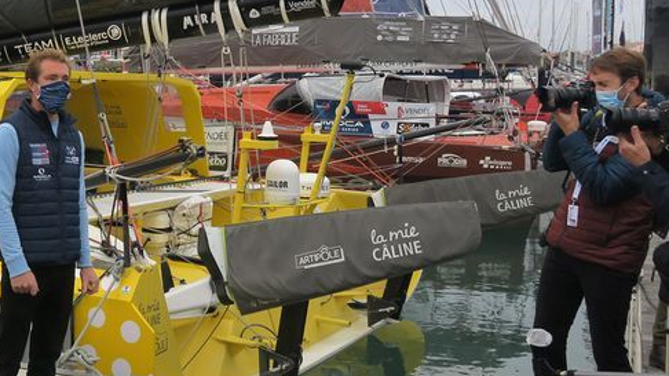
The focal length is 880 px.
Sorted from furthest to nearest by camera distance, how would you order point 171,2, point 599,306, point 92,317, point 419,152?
point 419,152, point 171,2, point 92,317, point 599,306

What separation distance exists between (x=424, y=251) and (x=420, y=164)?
349 inches

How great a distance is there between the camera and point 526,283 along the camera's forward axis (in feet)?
41.3

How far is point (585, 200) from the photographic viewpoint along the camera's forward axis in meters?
3.67

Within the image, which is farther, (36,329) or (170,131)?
(170,131)

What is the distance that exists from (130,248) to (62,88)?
69.8 inches

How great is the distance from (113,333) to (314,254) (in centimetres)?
131

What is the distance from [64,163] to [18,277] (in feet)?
1.72

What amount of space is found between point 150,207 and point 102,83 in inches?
82.3

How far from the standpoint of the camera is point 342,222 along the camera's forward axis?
18.8 ft

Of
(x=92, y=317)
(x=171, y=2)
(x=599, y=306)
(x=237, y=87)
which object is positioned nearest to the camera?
(x=599, y=306)

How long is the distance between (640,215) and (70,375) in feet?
10.5

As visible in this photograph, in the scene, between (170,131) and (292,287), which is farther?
(170,131)

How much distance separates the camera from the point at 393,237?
596cm

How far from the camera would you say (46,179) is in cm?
360

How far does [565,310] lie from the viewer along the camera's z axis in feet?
12.7

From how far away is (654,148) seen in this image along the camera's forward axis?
3.49 meters

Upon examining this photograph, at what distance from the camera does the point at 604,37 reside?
36234 millimetres

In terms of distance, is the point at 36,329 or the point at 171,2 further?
the point at 171,2

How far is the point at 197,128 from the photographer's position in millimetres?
8699

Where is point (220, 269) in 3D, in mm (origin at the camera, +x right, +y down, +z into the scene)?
(-673, 481, 5215)

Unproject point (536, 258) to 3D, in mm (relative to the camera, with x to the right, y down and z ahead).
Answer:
(3261, 1136, 14327)

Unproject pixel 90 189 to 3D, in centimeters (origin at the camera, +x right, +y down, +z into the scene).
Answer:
(-189, 1, 681)
